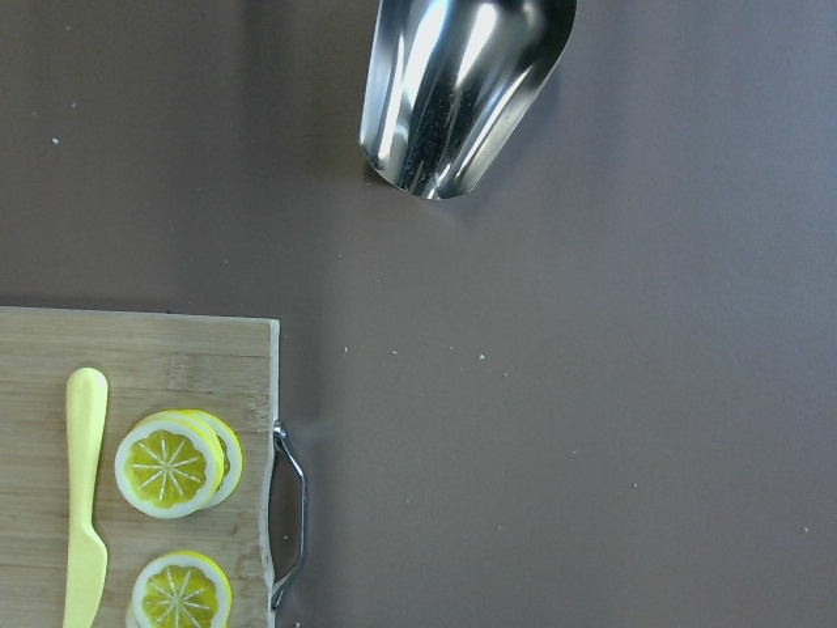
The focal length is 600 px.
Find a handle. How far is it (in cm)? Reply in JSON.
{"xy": [85, 385], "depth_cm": 34.0}
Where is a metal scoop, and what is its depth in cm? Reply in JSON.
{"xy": [461, 68], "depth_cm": 31.8}
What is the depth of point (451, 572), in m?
0.372
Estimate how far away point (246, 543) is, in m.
0.356
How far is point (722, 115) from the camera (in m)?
0.344
